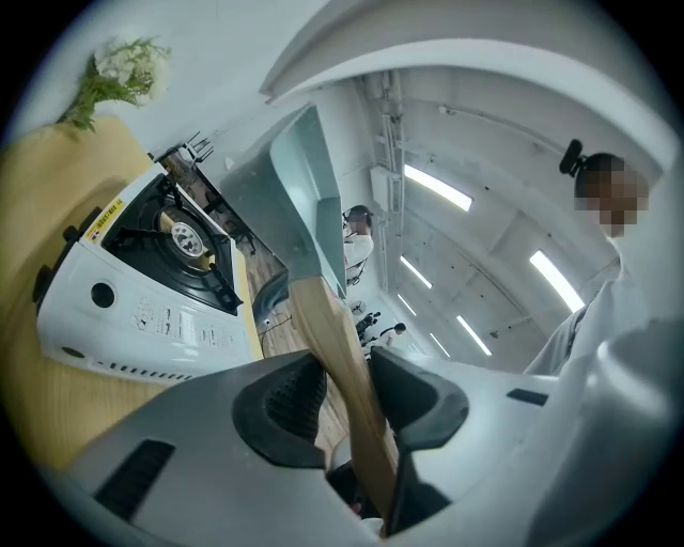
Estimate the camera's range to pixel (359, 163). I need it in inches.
Approx. 116.2 in.

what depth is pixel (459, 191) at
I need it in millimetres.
Approx. 1616 mm.

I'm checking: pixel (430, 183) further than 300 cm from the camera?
No.

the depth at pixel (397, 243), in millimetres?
Approx. 4713 mm.

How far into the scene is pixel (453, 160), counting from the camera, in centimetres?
Approx. 169.0 cm.

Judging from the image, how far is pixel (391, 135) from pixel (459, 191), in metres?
Approx. 1.576 m.

